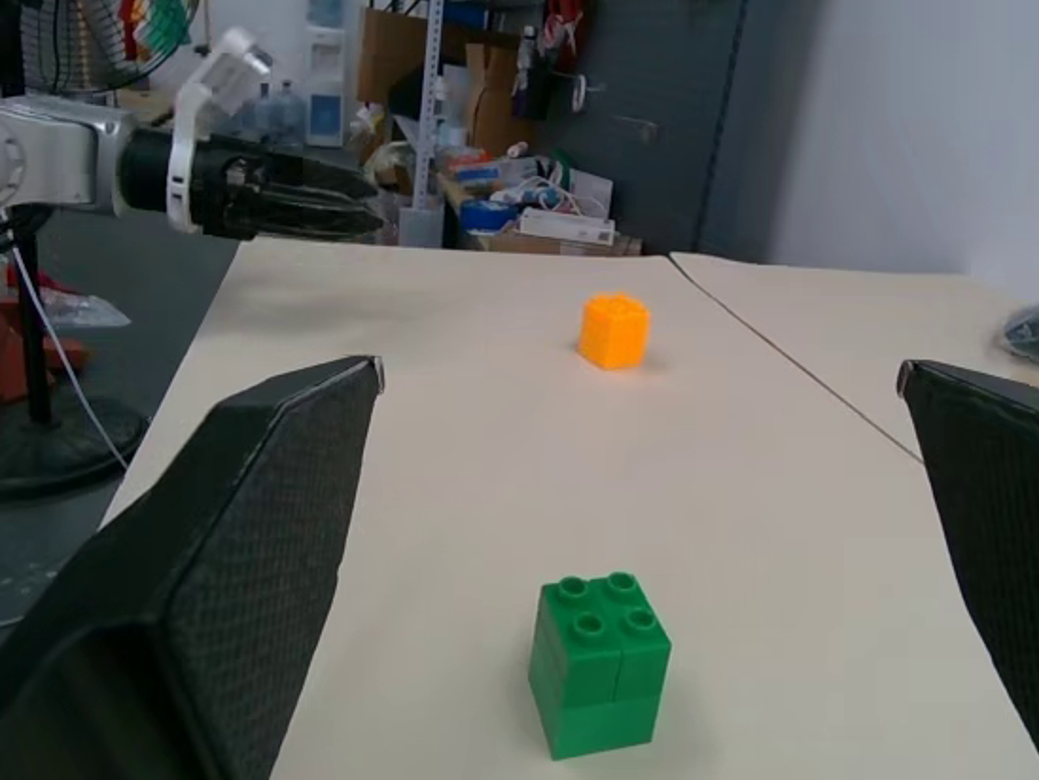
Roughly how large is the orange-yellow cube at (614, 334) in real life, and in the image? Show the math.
True size ≈ 4.6 cm
Endpoints: (614, 296), (614, 368)
Apparent size = 368 - 296 = 72 px
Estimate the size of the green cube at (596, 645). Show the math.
True size ≈ 4.8 cm
Endpoints: (585, 582), (616, 746)
Apparent size = sqrt((616 - 585)^2 + (746 - 582)^2) = 167 px
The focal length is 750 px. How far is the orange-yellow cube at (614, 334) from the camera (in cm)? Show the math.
Distance = focal length * true size / apparent size = 750 * 4.6 / 72 = 47.9 cm
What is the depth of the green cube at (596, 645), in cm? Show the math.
Distance = focal length * true size / apparent size = 750 * 4.8 / 167 = 21.6 cm
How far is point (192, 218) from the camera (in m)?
0.418
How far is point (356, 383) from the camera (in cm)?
9.2
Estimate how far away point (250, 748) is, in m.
0.064
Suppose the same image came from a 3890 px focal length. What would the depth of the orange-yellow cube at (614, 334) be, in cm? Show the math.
Distance = focal length * true size / apparent size = 3890 * 4.6 / 72 = 248.5 cm
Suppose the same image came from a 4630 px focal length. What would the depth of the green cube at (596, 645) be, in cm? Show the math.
Distance = focal length * true size / apparent size = 4630 * 4.8 / 167 = 133.1 cm
